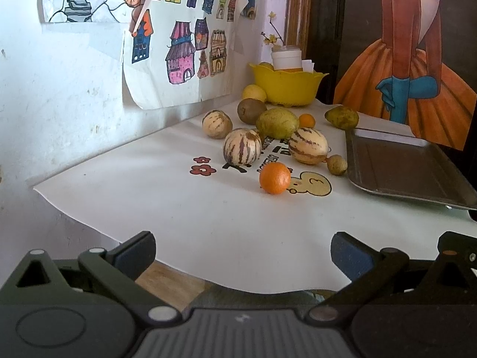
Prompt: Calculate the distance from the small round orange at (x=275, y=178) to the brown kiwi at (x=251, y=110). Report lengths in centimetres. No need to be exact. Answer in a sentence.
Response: The distance separating the small round orange and the brown kiwi is roughly 26cm.

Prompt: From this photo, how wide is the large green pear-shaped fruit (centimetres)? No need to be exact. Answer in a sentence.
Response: For the large green pear-shaped fruit, the width is 7cm.

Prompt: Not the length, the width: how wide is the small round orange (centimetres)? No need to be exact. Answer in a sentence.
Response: From the image, the width of the small round orange is estimated at 3cm.

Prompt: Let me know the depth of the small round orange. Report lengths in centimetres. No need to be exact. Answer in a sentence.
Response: The distance between the camera and the small round orange comes out to 28cm.

